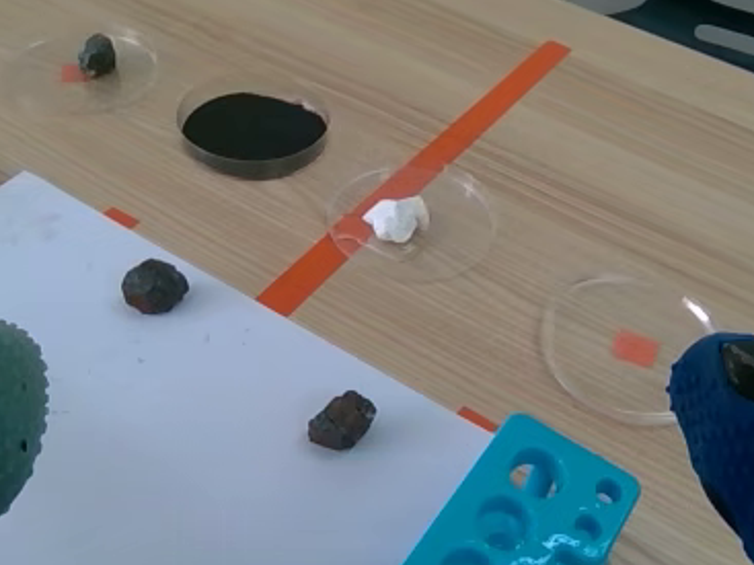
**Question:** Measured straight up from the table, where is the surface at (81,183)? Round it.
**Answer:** ~0 centimetres.

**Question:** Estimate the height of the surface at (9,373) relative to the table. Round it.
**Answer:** ~21 centimetres.

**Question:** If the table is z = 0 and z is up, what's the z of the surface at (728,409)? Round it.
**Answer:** ~22 centimetres.

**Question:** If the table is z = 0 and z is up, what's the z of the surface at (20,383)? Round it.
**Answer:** ~21 centimetres.

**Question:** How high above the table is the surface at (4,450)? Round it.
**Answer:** ~20 centimetres.

